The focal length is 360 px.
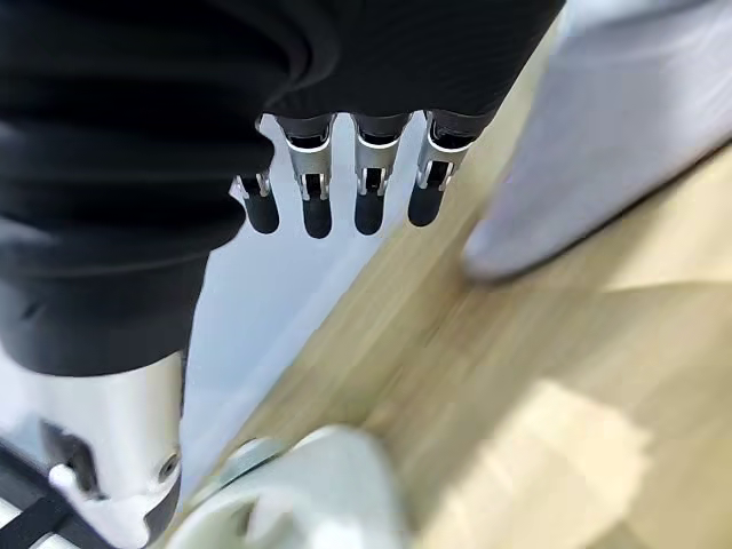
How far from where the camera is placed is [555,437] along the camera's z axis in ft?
0.427

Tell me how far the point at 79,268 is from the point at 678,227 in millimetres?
191

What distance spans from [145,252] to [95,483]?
0.053 meters

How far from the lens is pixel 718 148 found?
0.474 feet

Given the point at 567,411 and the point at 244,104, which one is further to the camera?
the point at 567,411

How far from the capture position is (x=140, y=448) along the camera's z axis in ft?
0.237

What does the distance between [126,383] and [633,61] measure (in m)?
0.200

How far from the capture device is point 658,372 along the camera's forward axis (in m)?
0.115

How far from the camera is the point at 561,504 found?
115 mm

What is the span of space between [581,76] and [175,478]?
0.676 feet

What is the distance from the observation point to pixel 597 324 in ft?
0.475

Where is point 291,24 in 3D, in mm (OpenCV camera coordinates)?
(-8, -35, 48)

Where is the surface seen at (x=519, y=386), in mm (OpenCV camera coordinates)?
(74, 41, 158)

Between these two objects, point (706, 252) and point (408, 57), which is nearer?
point (408, 57)

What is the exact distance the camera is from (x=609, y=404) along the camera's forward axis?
12.2 centimetres

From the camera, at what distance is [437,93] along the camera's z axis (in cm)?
7.3

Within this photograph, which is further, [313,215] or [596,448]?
[313,215]

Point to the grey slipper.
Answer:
[618, 127]
